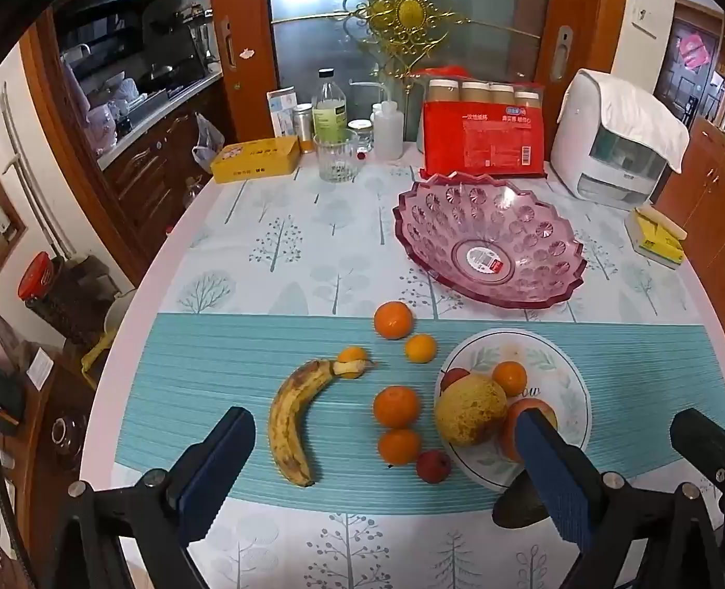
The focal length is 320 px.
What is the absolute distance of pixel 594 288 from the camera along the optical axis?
0.41 meters

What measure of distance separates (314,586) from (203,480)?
0.26m

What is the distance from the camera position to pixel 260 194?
22.86 inches

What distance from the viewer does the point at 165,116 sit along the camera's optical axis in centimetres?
123.1

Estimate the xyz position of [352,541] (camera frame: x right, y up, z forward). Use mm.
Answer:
(-13, -231, 236)

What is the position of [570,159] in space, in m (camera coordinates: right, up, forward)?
(0.441, 0.305, 0.543)

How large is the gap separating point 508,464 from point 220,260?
1.594 ft

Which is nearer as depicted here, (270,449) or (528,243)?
(270,449)

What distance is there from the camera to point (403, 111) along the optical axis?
678 mm

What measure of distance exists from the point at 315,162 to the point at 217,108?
1.65m

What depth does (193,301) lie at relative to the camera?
0.42m

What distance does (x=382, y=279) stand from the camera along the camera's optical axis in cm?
43.3

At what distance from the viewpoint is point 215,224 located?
1.751 feet

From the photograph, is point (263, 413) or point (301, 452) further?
point (263, 413)

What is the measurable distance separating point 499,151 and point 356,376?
0.51 meters

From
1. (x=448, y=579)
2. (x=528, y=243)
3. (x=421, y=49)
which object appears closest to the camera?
(x=448, y=579)

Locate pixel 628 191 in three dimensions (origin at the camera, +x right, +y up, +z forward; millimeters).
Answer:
(602, 255, 519)

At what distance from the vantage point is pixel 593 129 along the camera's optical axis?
0.44 metres

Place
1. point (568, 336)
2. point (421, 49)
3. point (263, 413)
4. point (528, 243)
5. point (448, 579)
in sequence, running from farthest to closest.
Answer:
point (421, 49) > point (528, 243) > point (568, 336) > point (263, 413) > point (448, 579)

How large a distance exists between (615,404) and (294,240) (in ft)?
1.71

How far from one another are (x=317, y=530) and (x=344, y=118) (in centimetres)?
70.3

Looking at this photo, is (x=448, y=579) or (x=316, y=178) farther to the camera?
(x=316, y=178)

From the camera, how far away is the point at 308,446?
29.9cm
